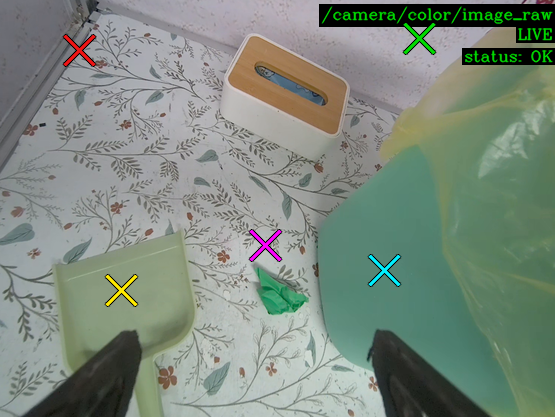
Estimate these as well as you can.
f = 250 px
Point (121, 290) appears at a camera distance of 25.9 centimetres.
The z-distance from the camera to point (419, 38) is 44.8 centimetres.
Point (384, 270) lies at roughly 21.9 centimetres from the camera.
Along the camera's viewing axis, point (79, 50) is 34.2 centimetres out.
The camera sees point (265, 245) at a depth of 33.1 centimetres.
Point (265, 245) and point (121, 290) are 17.1 centimetres apart.
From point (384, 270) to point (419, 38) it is 42.4 centimetres.
